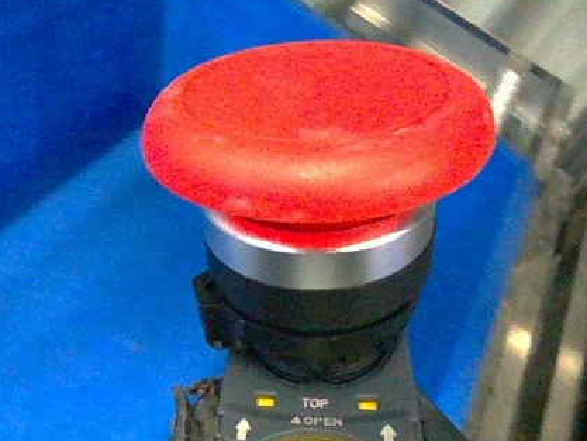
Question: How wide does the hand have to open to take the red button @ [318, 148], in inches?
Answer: Edge to edge, the red button @ [318, 148] spans 1.7 inches.

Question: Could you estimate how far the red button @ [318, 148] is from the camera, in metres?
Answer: Looking through the camera, the red button @ [318, 148] is about 0.062 metres away.

